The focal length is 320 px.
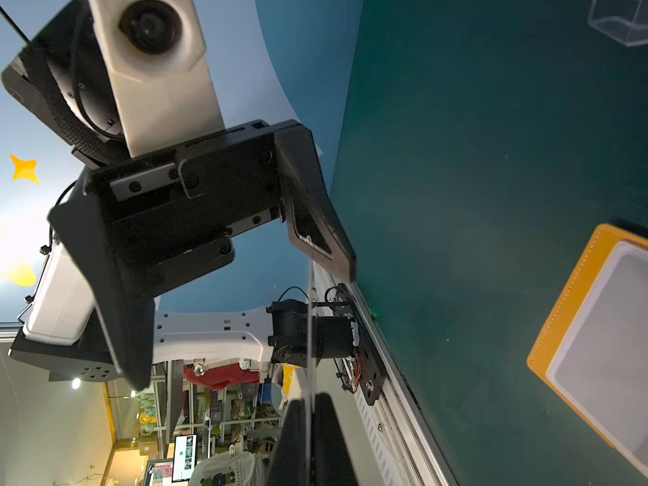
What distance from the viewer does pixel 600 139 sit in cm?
20.6

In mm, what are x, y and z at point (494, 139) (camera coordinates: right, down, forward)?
(145, -84, 283)

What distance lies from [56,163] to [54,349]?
1.509 ft

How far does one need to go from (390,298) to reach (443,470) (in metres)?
0.183

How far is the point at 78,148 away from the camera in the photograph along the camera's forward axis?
0.194 m

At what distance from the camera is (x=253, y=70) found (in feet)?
1.982

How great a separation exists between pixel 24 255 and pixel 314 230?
0.834m

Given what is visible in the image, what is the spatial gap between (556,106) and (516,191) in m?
0.060

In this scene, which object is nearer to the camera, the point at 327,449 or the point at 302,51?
the point at 327,449

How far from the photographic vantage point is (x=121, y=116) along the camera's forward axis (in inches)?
5.44

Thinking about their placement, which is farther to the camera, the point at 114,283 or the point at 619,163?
the point at 619,163

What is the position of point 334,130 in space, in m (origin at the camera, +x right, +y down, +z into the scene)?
(0.020, -0.234, 0.696)

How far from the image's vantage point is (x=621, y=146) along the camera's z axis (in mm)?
197

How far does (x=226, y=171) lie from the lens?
157mm

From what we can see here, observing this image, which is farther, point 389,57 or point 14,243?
point 14,243

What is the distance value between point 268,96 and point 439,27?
371 mm

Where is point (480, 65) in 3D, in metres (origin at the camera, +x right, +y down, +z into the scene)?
(0.143, -0.154, 0.300)

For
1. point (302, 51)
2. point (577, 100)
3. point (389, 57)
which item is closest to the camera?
point (577, 100)

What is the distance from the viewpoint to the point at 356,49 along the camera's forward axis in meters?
0.591

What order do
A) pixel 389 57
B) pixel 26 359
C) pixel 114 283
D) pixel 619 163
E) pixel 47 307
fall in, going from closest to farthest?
pixel 114 283 → pixel 619 163 → pixel 47 307 → pixel 26 359 → pixel 389 57

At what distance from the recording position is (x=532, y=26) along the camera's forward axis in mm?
250

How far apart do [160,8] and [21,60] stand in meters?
0.127

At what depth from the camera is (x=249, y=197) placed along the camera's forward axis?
0.571 feet
